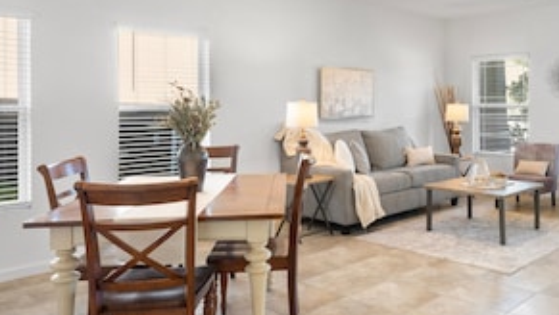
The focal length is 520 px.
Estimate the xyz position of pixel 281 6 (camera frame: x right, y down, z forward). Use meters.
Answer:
(0.04, -1.63, 5.58)

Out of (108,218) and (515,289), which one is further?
(515,289)

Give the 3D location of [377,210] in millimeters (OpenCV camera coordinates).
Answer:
(990, 513, 5164)

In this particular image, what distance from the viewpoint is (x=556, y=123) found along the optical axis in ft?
20.9

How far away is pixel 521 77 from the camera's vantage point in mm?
6863

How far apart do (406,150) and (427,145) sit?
131 cm

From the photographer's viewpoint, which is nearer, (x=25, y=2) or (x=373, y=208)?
(x=25, y=2)

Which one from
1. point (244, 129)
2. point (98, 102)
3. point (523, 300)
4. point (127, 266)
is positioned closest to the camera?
point (127, 266)

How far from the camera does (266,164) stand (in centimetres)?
556

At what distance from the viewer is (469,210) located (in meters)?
5.51

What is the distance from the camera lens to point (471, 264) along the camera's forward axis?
156 inches

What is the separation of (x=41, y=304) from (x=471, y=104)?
5968 millimetres

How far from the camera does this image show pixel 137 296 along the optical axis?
93.4 inches

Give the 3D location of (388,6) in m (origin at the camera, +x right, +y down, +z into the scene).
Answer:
(1.46, -2.00, 6.67)

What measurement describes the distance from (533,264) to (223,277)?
2366 mm

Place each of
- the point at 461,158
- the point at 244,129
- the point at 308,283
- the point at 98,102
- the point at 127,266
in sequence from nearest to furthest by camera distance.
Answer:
the point at 127,266 < the point at 308,283 < the point at 98,102 < the point at 244,129 < the point at 461,158

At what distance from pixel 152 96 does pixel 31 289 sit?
1.72m

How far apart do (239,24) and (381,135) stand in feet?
7.05

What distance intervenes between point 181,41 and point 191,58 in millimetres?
178

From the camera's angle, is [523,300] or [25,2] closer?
[523,300]

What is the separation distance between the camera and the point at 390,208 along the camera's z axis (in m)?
5.44

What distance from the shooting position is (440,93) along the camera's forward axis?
296 inches

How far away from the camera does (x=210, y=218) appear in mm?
2370
